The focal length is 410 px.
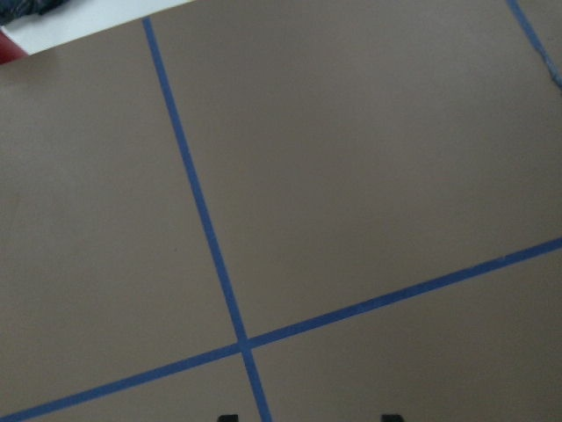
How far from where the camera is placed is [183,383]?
15.60 inches

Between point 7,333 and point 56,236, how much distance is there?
4.28 inches

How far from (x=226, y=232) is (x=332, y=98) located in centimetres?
18.4

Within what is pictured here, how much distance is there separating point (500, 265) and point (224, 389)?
0.961 ft

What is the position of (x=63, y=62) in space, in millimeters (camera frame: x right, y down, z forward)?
(-257, -177, 480)

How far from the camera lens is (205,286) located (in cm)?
41.4

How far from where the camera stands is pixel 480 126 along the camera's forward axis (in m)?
0.427

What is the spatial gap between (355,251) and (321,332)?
0.086 m

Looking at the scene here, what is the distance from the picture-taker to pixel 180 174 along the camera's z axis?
0.440 metres

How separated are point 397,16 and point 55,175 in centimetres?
42.1

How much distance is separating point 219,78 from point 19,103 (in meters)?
0.237

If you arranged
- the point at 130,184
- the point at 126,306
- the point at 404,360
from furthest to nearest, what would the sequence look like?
the point at 130,184
the point at 126,306
the point at 404,360

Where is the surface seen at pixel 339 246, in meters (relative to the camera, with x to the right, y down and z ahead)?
(0.058, 0.033, 0.412)

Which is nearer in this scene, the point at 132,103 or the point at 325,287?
the point at 325,287

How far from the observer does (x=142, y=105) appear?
1.510 ft

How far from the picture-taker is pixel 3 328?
0.420 m

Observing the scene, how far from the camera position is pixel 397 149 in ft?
1.404

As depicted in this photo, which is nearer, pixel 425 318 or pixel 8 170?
pixel 425 318

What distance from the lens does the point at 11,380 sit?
1.342 ft

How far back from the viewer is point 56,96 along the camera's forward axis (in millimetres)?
471

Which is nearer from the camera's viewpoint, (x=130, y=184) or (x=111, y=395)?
(x=111, y=395)

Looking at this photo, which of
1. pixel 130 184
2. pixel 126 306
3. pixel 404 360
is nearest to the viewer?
pixel 404 360

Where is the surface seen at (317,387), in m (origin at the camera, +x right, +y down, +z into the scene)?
(0.034, 0.165, 0.387)
